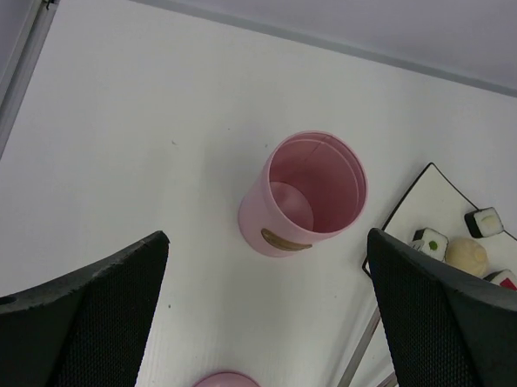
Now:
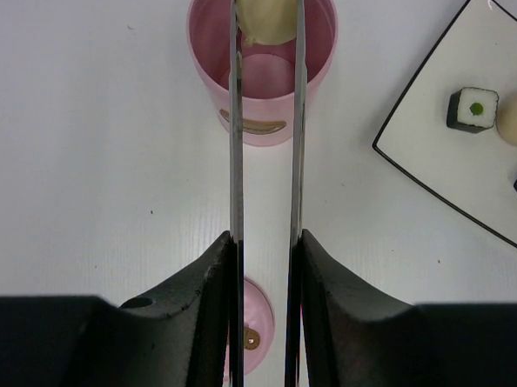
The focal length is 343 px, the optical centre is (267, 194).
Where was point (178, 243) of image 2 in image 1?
[191, 337]
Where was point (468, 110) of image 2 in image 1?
[427, 244]
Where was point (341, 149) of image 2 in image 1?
[335, 265]
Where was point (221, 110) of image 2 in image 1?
[266, 228]
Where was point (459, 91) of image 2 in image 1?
[422, 230]
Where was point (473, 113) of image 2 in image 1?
[431, 248]
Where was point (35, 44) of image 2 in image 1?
[87, 139]
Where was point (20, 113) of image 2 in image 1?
[58, 196]
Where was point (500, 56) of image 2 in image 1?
[445, 209]
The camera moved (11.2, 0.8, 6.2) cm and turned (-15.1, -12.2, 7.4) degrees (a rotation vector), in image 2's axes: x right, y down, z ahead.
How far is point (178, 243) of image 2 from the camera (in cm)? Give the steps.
Match in image 1: (191, 337)
Lens distortion: small
Corrected for the turn = (191, 337) rotated by (15.1, 12.2, -7.4) degrees = (280, 241)
Disparity in x = 280 - 178 = 102 px
Pixels from centre = 280 - 267 = 13 px
Depth = (focal length · move right - pixels from centre · move ahead) / disparity = (343 · 11.2 - 13 · 6.2) / 102 = (3841.6 - 80.6) / 102 = 3761 / 102 = 36.9 cm
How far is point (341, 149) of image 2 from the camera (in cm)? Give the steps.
Match in image 1: (335, 265)
Lens distortion: small
Corrected for the turn = (335, 265) rotated by (15.1, 12.2, -7.4) degrees = (417, 160)
Disparity in x = 417 - 341 = 76 px
Pixels from centre = 417 - 267 = 150 px
Depth = (focal length · move right - pixels from centre · move ahead) / disparity = (343 · 11.2 - 150 · 6.2) / 76 = (3841.6 - 930) / 76 = 2911.6 / 76 = 38.3 cm
